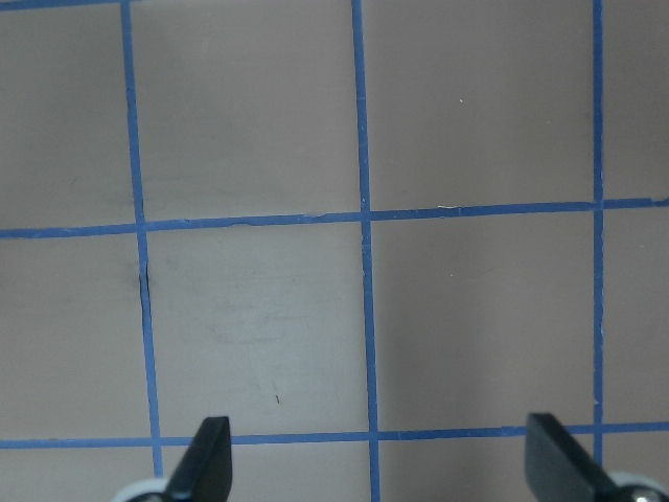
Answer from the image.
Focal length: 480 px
Seen from the camera, pixel 463,90 lies at a depth of forty-nine centimetres.
The real-world distance between pixel 463,90 and pixel 56,80 is approximately forty-three centimetres.
The vector from pixel 213,404 to pixel 594,192 has a length of forty-six centimetres.
Taking depth into account, pixel 468,410 and pixel 580,183 are twenty-six centimetres apart.
